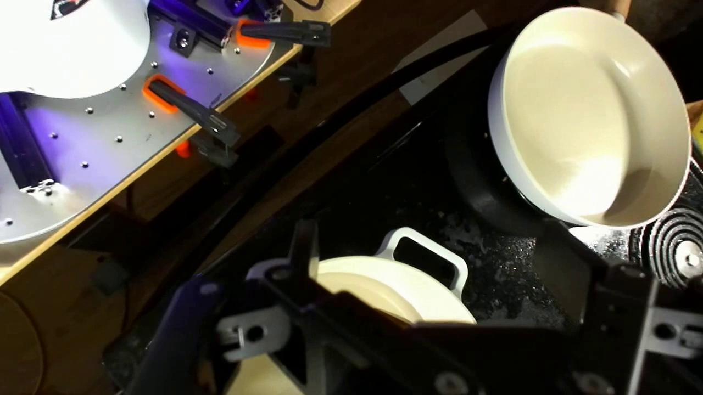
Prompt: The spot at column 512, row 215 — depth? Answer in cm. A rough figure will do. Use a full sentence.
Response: The spot at column 512, row 215 has a depth from the camera of 49 cm.

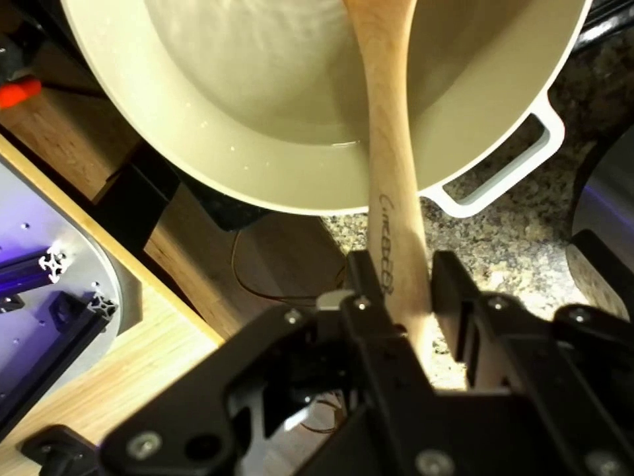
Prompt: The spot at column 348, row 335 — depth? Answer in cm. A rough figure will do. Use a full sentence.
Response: The spot at column 348, row 335 has a depth from the camera of 11 cm.

